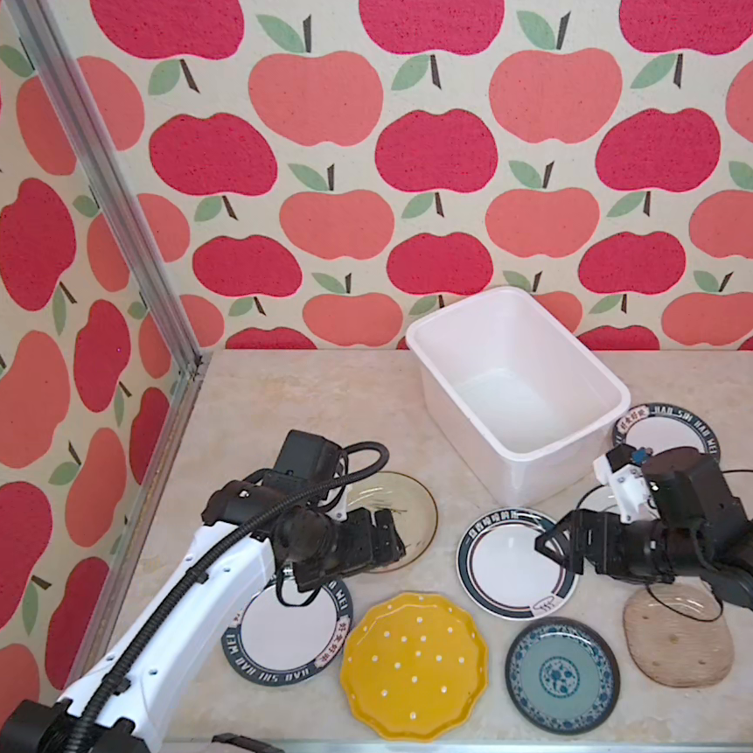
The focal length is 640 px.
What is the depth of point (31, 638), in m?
0.821
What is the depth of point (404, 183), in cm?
101.2
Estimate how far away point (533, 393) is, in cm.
115.7
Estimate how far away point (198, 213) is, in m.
1.038
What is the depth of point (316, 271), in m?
1.129
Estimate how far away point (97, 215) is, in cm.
98.1
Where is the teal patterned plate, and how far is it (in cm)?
(563, 675), 85.6 cm
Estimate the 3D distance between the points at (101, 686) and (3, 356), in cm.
52.0
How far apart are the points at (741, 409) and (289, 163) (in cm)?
87.1
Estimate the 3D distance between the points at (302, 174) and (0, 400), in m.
0.523
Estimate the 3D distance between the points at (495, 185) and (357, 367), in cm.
42.5
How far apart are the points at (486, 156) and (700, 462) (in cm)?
62.1
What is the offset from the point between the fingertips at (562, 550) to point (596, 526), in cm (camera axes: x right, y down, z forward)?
2.2, -4.2, -8.3
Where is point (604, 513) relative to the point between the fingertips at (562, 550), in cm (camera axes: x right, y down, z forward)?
2.9, -5.8, -9.4
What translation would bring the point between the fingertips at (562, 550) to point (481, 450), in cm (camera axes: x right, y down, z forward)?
-9.3, -11.2, 13.2
